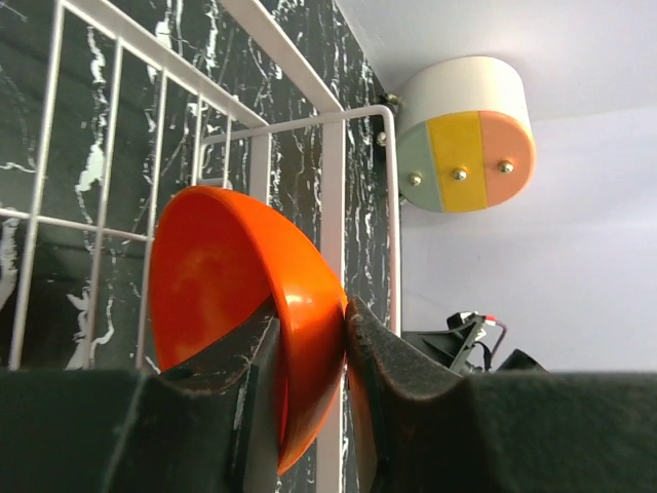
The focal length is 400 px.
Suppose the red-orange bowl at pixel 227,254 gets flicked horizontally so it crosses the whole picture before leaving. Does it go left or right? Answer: Right
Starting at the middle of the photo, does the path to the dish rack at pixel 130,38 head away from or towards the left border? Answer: Towards
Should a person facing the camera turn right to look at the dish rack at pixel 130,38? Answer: Yes
